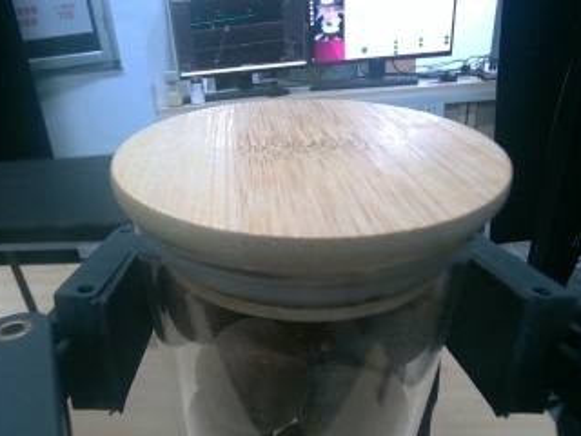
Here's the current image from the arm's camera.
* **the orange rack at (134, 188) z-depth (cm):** Not in the image.
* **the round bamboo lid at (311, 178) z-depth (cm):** 6.2
